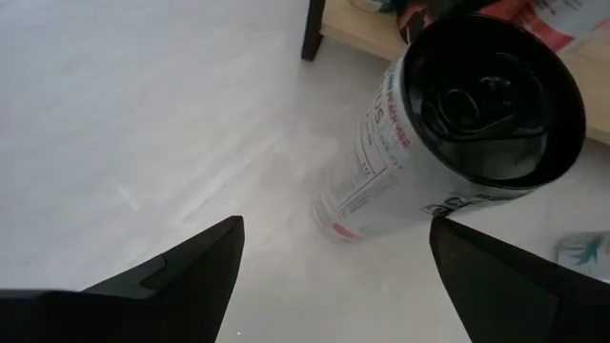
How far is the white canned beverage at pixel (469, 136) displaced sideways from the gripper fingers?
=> right by 0.038 meters
